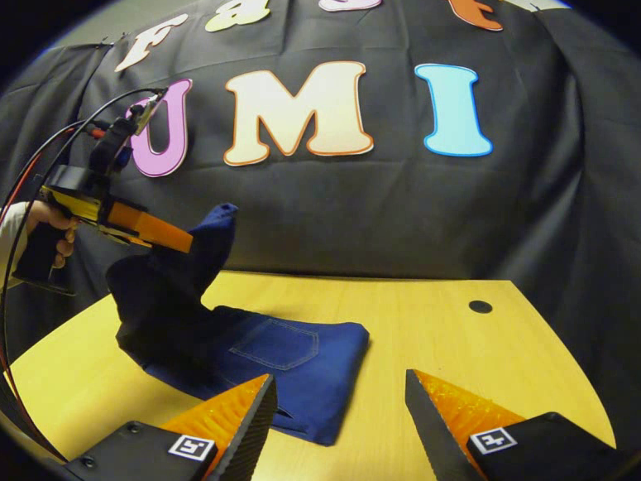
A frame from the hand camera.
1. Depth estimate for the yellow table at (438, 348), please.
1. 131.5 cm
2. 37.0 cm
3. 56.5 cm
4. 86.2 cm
2. 37.0 cm
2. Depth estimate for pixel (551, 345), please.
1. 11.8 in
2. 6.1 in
1. 11.8 in
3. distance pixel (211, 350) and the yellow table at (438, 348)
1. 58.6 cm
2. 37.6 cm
2. 37.6 cm
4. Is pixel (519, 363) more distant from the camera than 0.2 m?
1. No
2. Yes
2. Yes
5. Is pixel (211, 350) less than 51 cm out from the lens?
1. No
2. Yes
2. Yes
